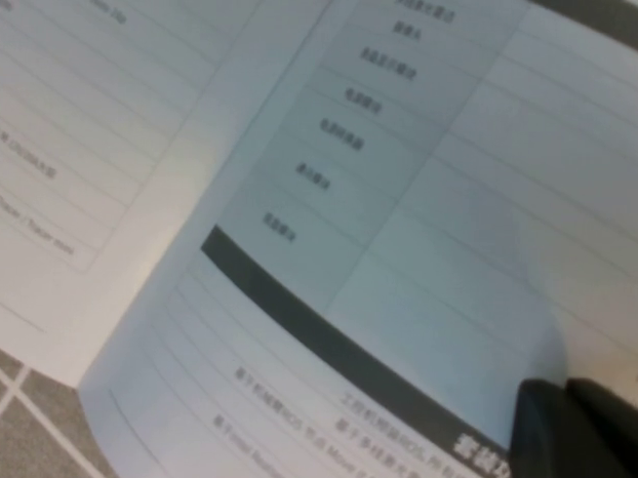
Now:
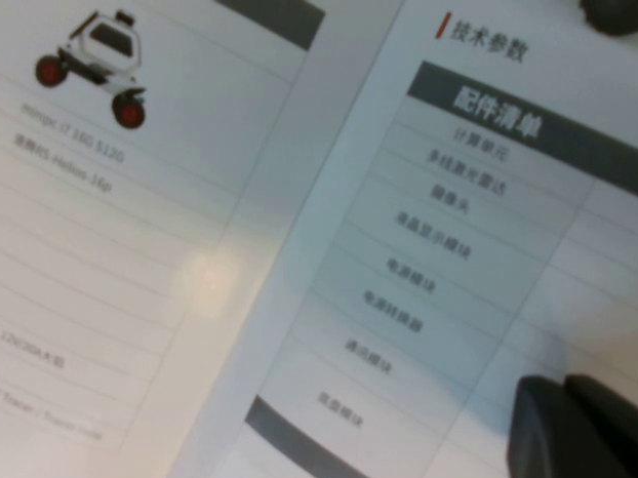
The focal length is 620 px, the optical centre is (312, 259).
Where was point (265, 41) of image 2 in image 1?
out of view
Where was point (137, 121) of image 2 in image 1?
out of view
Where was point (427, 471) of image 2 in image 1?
[350, 298]
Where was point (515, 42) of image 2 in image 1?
out of view
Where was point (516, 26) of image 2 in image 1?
out of view
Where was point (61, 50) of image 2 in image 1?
out of view
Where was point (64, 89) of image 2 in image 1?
out of view
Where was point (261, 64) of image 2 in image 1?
out of view
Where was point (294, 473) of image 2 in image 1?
[238, 305]
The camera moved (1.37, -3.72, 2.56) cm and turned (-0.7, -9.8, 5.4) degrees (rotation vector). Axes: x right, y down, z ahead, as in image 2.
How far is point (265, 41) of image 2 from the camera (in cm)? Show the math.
In image 1: out of view, so can't triangulate
Depth by eye ≈ 13.2 cm
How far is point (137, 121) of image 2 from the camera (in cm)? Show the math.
In image 1: out of view, so can't triangulate
Depth by eye ≈ 13.6 cm
